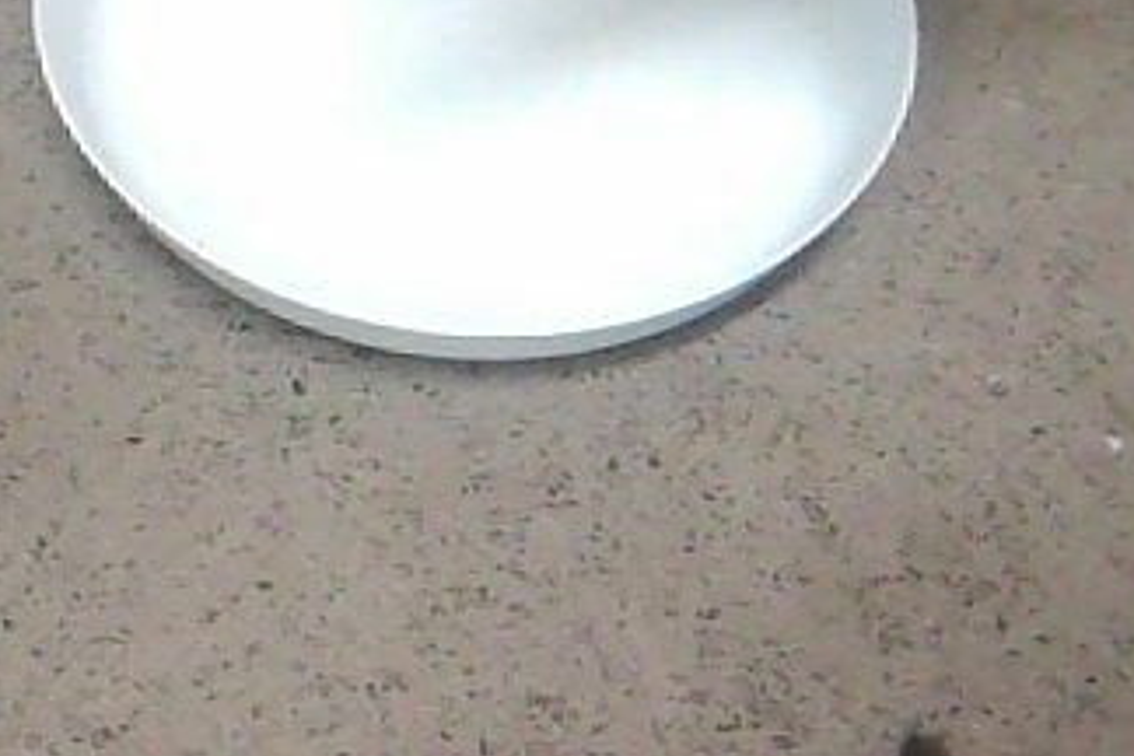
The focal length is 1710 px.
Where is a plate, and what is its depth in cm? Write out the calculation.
Pixel: (481, 54)
Opposite edges: (40, 54), (915, 54)
Size in the image = 915 - 40 = 875 px
True size ~ 17.9 cm
Depth = focal length * true size / size in the image = 1710 * 17.9 / 875 = 35.0 cm
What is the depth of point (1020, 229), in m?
0.356
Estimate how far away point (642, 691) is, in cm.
29.7
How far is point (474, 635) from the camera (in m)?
0.302
